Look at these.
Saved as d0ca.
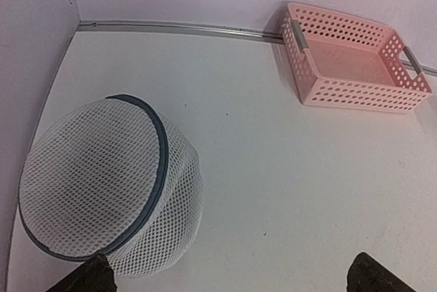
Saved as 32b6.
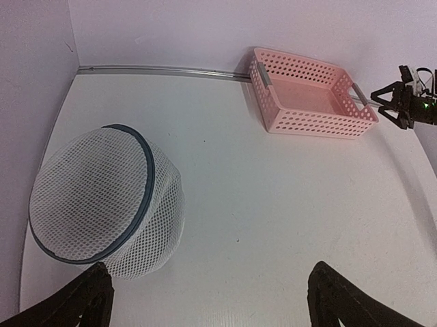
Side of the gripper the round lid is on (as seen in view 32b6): left
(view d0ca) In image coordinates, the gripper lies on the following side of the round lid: right.
